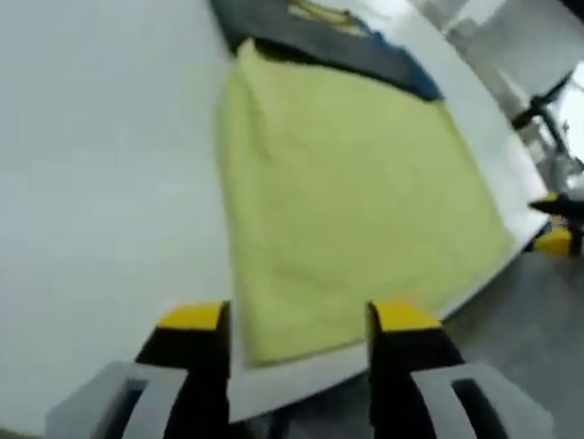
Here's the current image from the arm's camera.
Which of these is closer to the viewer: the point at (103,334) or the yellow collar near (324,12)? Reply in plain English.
Comparing the point at (103,334) with the yellow collar near (324,12), the nearer to the camera is the point at (103,334).
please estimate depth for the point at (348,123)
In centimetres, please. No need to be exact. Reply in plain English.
The range from the camera to the point at (348,123) is 24 centimetres.
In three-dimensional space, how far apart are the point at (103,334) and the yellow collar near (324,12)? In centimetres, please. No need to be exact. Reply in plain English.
The distance from the point at (103,334) to the yellow collar near (324,12) is 46 centimetres.
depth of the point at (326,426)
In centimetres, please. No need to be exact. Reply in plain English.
The depth of the point at (326,426) is 13 centimetres.
